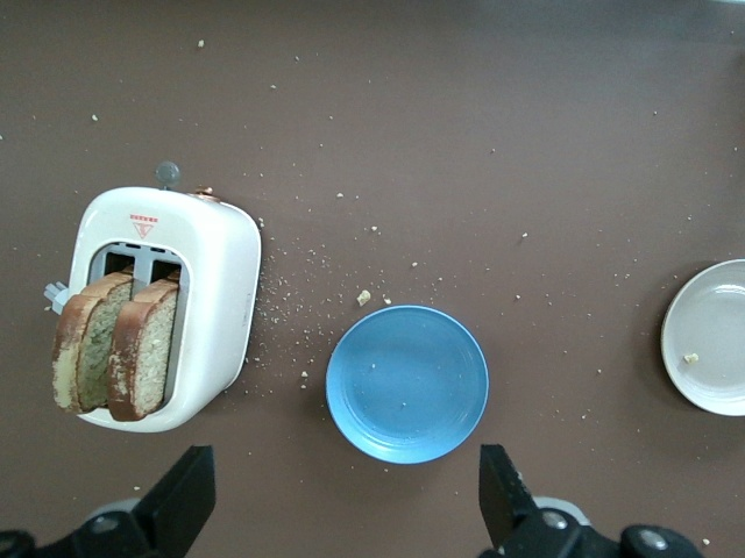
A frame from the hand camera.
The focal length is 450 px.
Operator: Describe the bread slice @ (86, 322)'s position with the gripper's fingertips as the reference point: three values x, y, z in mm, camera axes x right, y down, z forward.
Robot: (-205, -34, 168)
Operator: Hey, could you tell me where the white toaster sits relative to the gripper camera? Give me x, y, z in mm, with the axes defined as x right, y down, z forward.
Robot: (-189, -45, 389)
